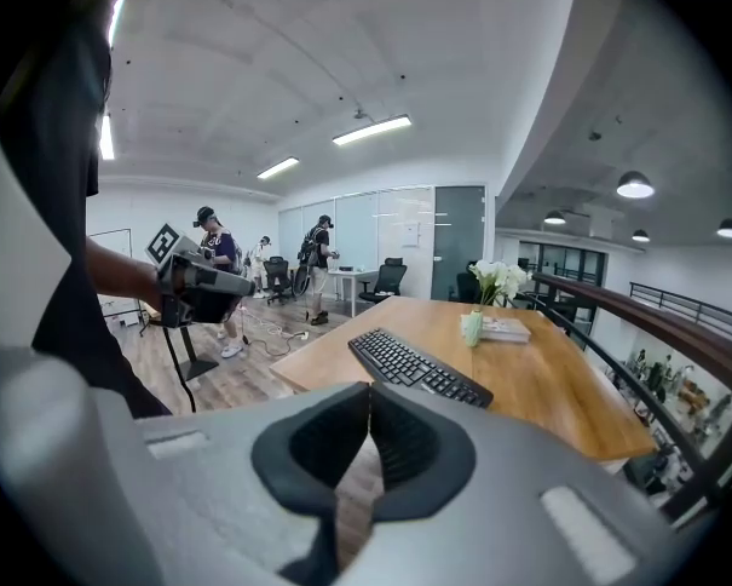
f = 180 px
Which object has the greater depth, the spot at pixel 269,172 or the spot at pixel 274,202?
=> the spot at pixel 274,202
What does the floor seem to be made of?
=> Wood or wood-look planks
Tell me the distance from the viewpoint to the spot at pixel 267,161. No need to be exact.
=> 12ft
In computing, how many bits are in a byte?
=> Eight
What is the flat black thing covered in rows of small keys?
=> A computer keyboard
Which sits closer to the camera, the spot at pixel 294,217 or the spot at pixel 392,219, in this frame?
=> the spot at pixel 392,219
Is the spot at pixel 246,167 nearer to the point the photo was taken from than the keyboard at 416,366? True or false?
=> false
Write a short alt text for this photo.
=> A fisheye view from a gripper in a bright office where people in headgear are standing and working.
